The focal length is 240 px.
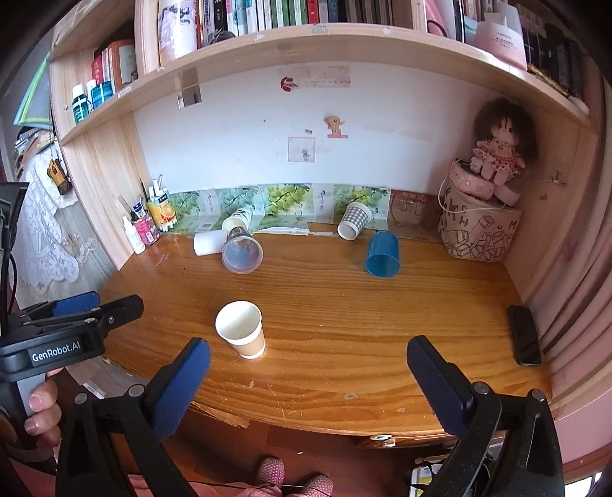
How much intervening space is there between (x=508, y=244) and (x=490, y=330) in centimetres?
26.0

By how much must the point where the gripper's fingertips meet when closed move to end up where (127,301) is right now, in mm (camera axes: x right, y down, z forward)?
(-133, -13, 3)

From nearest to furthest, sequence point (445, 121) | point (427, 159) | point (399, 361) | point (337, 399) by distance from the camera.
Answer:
point (337, 399) < point (399, 361) < point (445, 121) < point (427, 159)

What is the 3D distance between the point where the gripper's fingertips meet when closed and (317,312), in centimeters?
31.1

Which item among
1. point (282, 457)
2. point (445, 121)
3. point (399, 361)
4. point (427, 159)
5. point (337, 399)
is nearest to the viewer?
point (337, 399)

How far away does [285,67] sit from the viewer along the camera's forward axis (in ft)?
1.319

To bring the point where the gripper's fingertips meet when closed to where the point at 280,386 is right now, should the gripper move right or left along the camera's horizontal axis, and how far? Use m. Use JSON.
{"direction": "left", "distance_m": 0.046}

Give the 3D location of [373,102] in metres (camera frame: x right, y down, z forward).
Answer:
(0.148, -0.391, 0.435)

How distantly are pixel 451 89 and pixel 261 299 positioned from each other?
659 mm

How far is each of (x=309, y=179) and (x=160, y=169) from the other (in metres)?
0.513

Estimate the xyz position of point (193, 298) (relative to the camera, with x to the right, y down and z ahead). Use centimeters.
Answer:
(-25.6, 6.5, 47.4)

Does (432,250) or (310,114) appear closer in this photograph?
(310,114)

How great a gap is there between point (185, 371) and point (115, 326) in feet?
0.272

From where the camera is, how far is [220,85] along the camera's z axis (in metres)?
0.439

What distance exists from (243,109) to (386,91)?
35.5cm

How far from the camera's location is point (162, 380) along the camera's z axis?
0.073 meters

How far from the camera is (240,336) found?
37.0cm

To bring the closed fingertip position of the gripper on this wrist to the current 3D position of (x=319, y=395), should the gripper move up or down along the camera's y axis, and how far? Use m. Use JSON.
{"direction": "down", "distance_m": 0.154}

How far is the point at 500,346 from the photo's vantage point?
13.16 inches

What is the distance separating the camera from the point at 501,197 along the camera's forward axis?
1.342ft

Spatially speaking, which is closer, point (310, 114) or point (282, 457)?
point (310, 114)

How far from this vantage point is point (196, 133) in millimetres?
542

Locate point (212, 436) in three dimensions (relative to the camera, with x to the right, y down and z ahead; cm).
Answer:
(-45.3, 77.9, 82.9)

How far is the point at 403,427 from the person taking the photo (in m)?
0.268

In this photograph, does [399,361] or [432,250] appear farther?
[432,250]

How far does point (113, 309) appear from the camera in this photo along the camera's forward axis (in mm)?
116

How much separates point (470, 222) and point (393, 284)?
242mm
